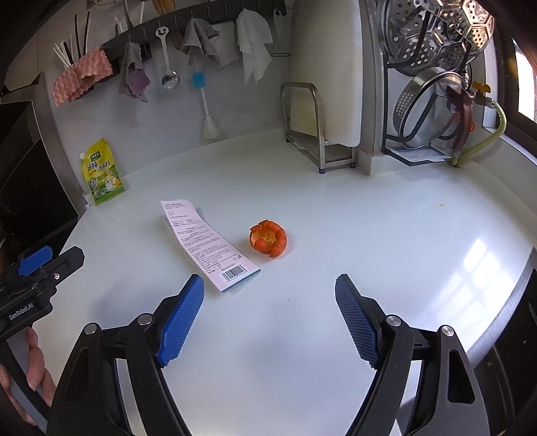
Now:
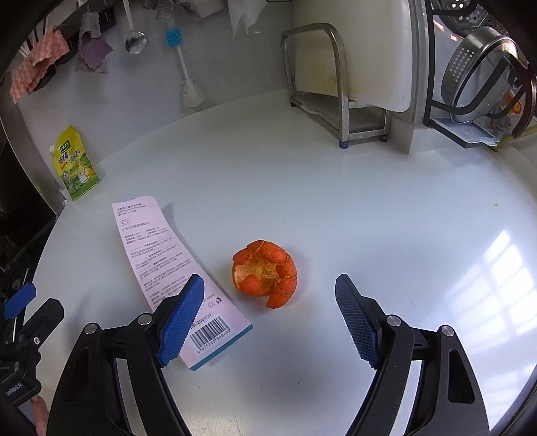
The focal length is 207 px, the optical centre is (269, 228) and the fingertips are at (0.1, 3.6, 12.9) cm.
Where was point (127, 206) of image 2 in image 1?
[172, 204]
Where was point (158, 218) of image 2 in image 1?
[194, 214]
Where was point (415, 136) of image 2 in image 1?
[373, 162]
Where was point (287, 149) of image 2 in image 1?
[282, 175]
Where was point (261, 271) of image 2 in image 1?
[266, 236]
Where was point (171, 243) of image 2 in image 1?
[204, 228]
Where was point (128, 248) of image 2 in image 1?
[175, 229]
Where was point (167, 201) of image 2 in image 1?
[198, 205]
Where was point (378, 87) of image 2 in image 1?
[341, 130]
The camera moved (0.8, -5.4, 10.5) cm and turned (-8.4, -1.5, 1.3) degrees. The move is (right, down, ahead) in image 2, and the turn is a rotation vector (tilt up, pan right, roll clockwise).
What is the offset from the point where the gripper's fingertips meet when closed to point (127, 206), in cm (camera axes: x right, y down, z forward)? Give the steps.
Match in image 1: (172, 204)
Lens distortion: too large to triangulate
Depth by eye ≈ 18.4 cm
Right of the camera ≈ -15.3 cm
Down from the camera ≈ -2.4 cm
Offset = (right, down, depth) − fingertips = (-15.3, -2.4, 18.4) − (0.1, 3.6, 12.9) = (-15.4, -6.0, 5.5) cm
If I closed now, would that point be between the fingertips? no
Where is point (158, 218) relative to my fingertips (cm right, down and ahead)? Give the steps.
Match in image 1: (194, 214)
Lens distortion: too large to triangulate
Depth by eye ≈ 19.7 cm
Right of the camera ≈ -11.7 cm
Down from the camera ≈ -1.1 cm
Offset = (right, down, depth) − fingertips = (-11.7, -1.1, 19.7) − (0.1, 3.6, 12.9) = (-11.8, -4.7, 6.8) cm
If I closed now, would that point be between the fingertips? no
